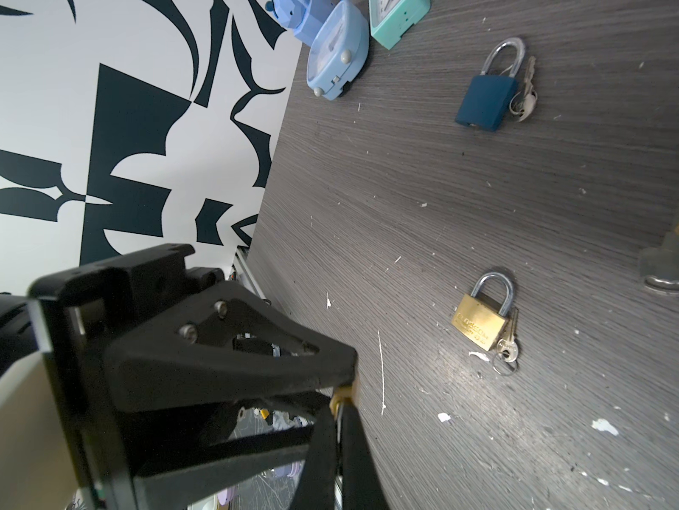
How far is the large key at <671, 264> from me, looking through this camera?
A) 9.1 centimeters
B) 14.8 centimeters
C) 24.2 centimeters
B)
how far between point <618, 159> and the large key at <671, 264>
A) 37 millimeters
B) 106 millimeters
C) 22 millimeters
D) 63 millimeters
D)
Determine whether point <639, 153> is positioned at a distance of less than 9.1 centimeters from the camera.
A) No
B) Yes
A)
